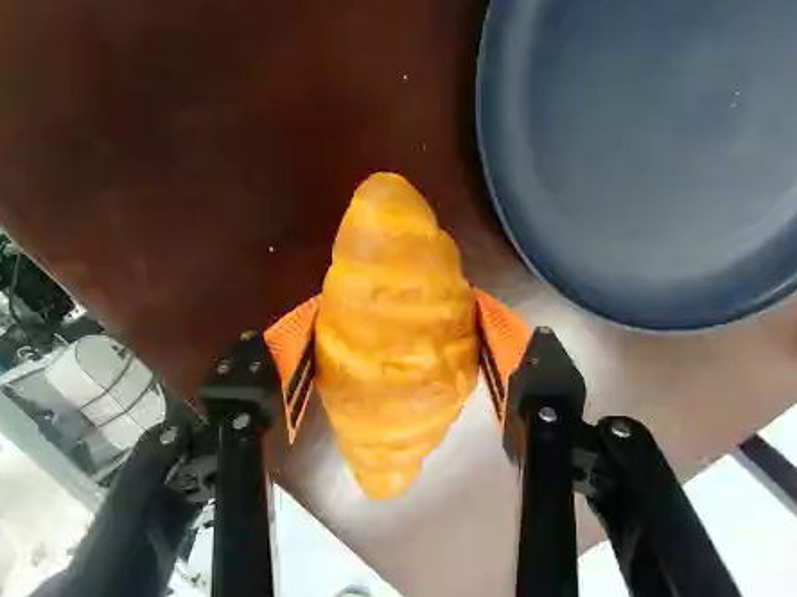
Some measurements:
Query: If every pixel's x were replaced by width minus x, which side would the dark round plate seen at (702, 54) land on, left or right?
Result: left
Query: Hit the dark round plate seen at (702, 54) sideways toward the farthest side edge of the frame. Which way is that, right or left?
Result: left
